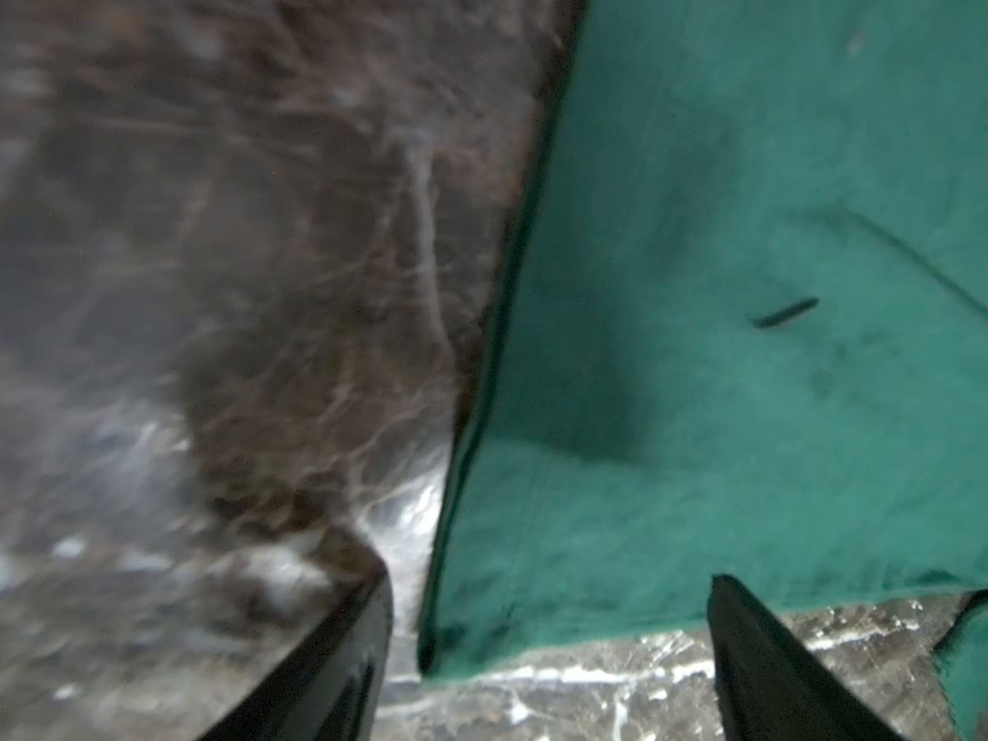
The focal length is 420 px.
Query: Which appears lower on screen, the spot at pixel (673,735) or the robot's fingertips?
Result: In the shot, the spot at pixel (673,735) appears lower than the robot's fingertips.
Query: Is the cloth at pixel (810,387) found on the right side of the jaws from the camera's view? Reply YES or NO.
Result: YES
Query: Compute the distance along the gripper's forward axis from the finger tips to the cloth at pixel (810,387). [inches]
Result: The cloth at pixel (810,387): 1.8 in.
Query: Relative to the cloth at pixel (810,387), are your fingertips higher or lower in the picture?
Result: The fingertips are lower in the picture.
